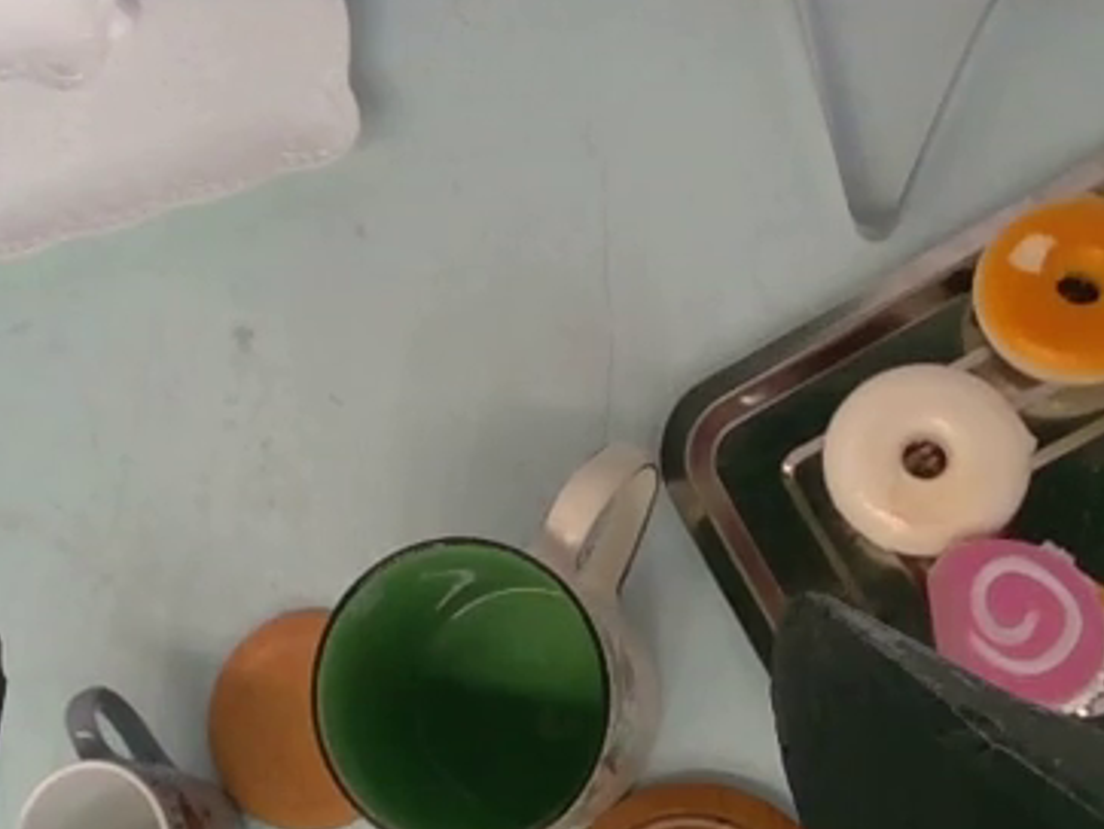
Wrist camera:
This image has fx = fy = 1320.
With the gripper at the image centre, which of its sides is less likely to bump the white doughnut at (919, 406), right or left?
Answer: left
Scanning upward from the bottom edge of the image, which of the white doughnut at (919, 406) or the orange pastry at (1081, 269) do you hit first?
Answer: the white doughnut
